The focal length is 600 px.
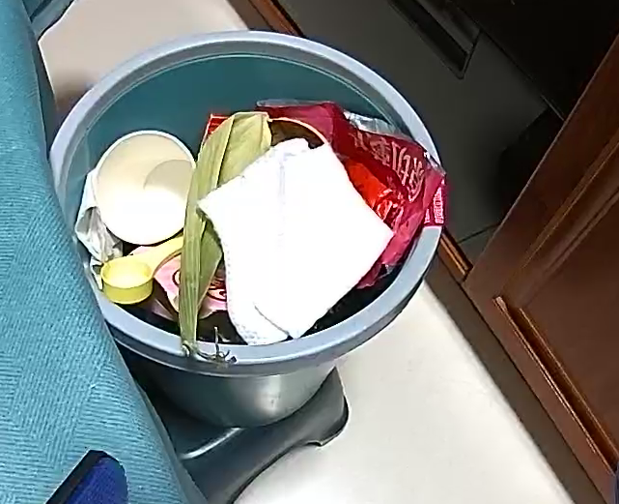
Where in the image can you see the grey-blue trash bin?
(272,380)

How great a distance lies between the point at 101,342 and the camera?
22.7 cm

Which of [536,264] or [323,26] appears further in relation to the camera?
[323,26]

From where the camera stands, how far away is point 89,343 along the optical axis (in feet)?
0.73

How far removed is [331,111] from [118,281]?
19.3cm

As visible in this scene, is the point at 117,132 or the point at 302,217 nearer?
the point at 302,217

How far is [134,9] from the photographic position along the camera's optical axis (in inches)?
41.82

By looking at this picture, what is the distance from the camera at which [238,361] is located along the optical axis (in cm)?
28.5

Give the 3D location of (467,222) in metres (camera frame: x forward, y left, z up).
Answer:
(0.661, -0.180, 0.034)

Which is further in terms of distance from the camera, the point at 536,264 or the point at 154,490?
the point at 536,264

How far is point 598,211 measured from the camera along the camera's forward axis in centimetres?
45.3

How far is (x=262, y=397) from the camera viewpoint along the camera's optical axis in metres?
0.45

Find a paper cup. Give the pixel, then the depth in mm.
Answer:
(142, 187), 381 mm

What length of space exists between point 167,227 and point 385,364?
1.455 feet

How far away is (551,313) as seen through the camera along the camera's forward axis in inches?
22.61

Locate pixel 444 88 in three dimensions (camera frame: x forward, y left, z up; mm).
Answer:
(594, -138, 172)

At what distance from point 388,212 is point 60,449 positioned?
0.801 ft

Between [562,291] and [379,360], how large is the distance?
278mm

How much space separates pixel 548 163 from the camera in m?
0.48
